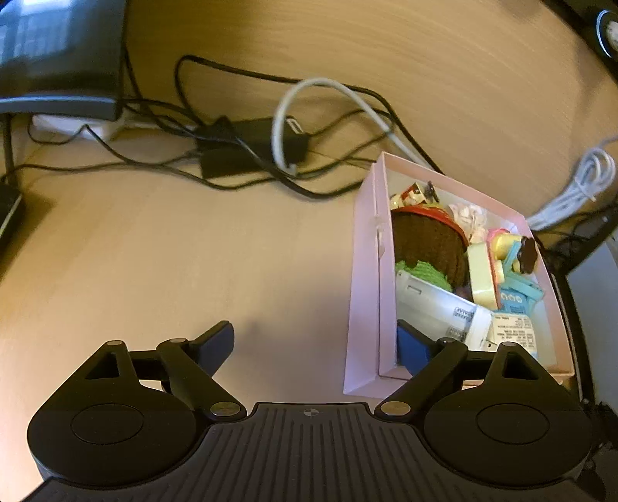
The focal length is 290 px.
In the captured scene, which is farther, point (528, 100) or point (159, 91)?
point (159, 91)

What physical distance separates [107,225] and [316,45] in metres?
0.26

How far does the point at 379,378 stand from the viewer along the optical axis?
13.4 cm

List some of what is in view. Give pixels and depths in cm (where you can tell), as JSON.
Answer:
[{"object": "cables", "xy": [256, 158]}, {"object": "wooden desk", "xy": [162, 247], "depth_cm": 20.9}]

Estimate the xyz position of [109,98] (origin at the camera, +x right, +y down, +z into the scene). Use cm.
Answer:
(-14.1, -11.0, 14.4)

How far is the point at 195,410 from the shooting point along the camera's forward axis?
0.197 feet

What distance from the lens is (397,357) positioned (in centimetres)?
13.2

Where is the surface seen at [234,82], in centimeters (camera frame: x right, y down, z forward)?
(-8.4, -19.0, 26.9)

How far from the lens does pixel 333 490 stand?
38 millimetres

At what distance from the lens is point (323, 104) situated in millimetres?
284

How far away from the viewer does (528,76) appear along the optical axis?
0.645 feet

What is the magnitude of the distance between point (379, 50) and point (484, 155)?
174 millimetres

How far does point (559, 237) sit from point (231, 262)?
1.501ft

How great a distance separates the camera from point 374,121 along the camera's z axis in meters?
0.27

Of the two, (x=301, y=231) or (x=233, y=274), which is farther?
(x=301, y=231)

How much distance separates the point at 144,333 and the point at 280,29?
291mm

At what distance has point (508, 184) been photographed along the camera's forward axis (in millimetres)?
308

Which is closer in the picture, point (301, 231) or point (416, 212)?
point (416, 212)
